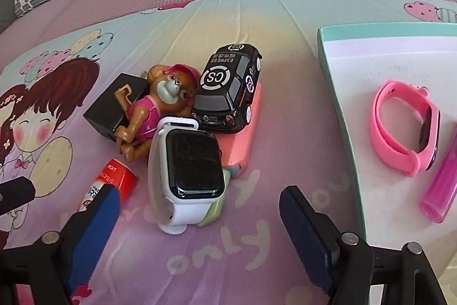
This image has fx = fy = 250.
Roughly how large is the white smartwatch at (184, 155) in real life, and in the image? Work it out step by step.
Actual size ≈ 5.7 cm
Edges: (182, 118), (189, 223)
Size in the image = sqrt((189 - 182)^2 + (223 - 118)^2) = 105 px
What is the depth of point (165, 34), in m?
0.268
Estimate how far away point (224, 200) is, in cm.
14.1
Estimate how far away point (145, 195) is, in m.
0.159
